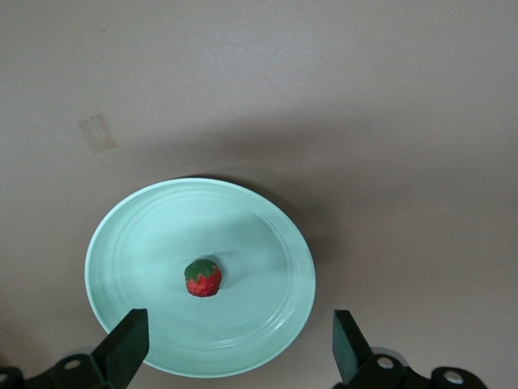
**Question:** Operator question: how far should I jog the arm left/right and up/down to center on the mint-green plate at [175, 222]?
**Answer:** 6.6 cm to the left and 3.1 cm up.

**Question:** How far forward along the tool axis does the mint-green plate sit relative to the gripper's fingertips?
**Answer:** 11.5 cm.

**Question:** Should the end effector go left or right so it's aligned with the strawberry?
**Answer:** Left.

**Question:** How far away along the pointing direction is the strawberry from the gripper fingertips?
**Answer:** 9.9 cm.

